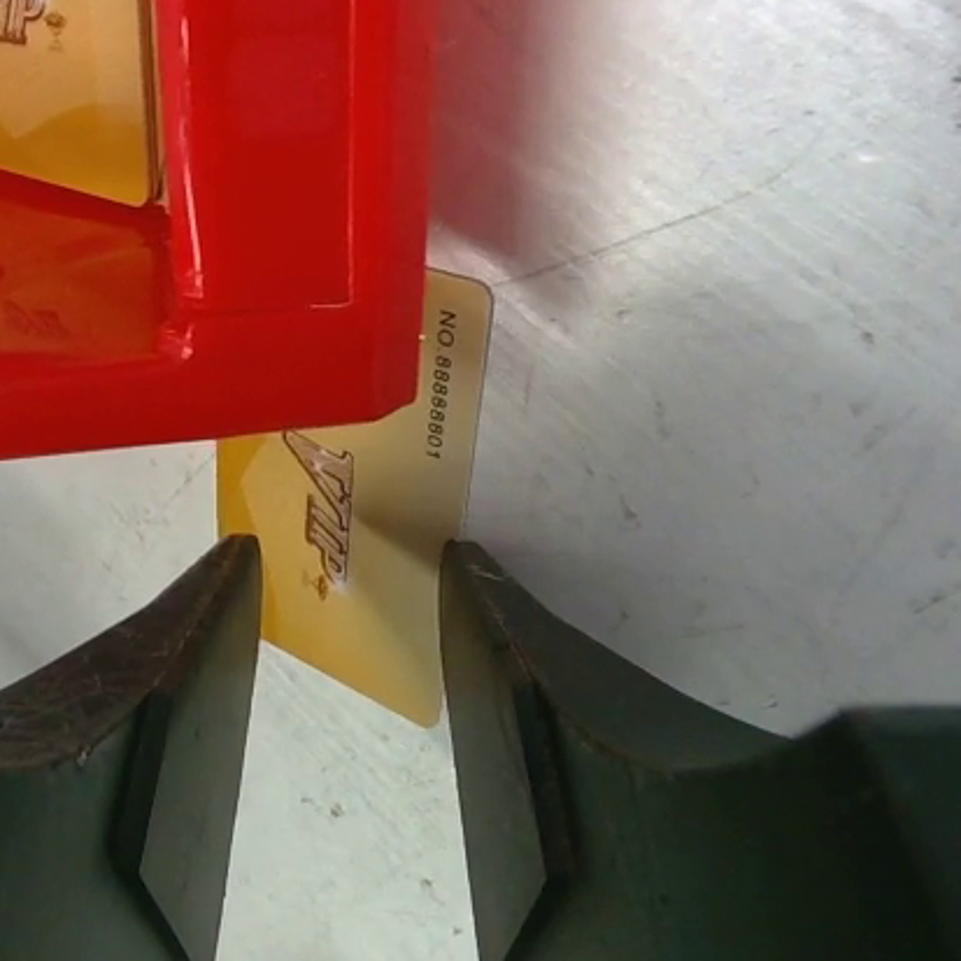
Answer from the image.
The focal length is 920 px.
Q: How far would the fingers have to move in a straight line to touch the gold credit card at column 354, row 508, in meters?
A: 0.013 meters
